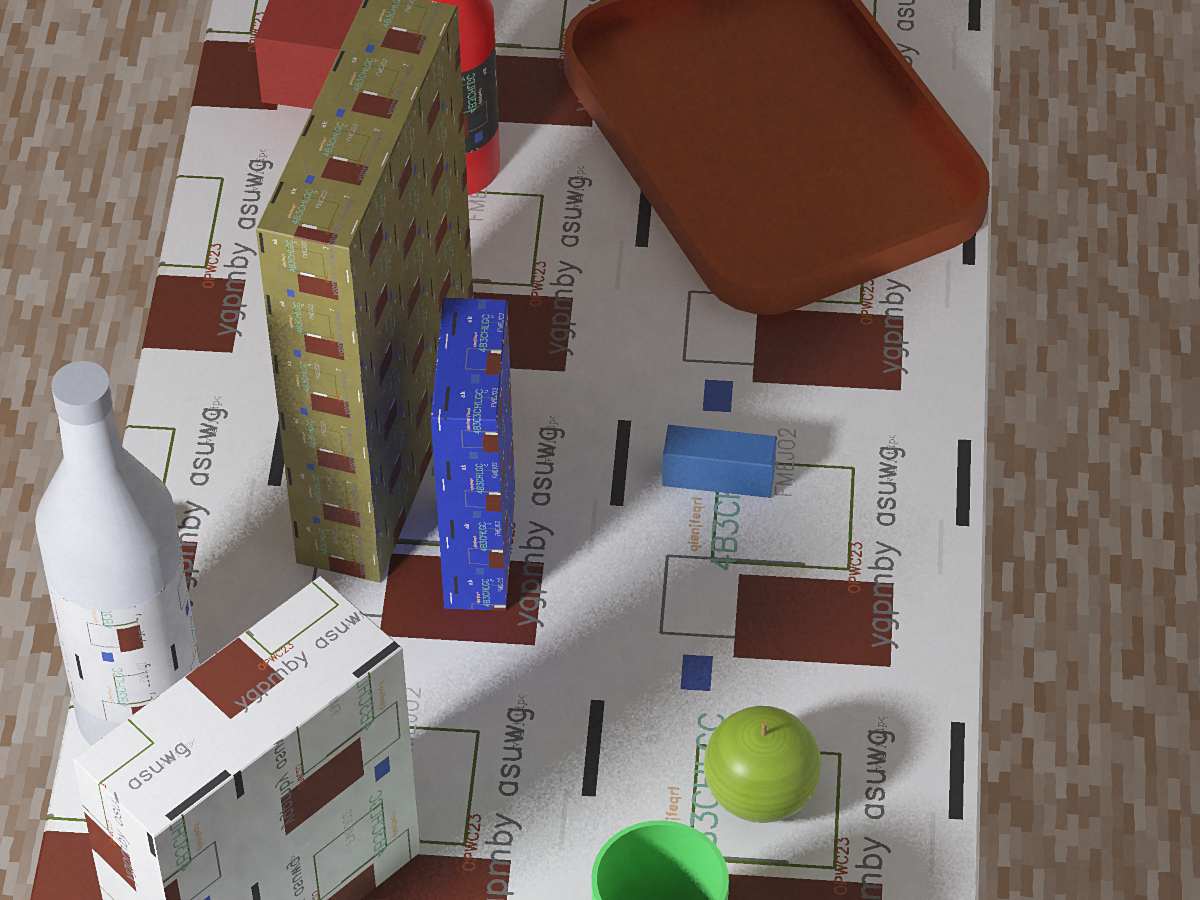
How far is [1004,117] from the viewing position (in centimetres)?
359.7

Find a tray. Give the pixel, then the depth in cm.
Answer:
[777,141], 243.7 cm

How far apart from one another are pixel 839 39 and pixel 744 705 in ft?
1.79

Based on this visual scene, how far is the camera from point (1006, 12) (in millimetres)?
3686

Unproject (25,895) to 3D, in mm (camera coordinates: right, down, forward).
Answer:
(-476, 369, 3060)

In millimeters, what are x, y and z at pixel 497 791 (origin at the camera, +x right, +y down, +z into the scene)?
(-59, 197, 2127)

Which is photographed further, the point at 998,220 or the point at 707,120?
the point at 998,220

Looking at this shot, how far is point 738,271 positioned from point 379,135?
0.40 metres

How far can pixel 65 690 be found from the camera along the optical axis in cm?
318.7

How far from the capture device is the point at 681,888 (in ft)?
6.70

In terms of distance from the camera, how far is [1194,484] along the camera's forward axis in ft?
10.88

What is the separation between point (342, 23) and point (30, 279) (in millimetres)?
1120

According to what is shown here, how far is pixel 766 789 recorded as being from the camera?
2.07 m

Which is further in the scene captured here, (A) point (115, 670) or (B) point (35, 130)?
(B) point (35, 130)

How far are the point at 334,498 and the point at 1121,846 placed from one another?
113.2 centimetres

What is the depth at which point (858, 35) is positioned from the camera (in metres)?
2.50

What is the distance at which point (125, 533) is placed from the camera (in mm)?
1988

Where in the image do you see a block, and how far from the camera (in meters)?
(719, 461), 2.235 meters

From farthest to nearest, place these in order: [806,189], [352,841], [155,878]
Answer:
1. [806,189]
2. [352,841]
3. [155,878]
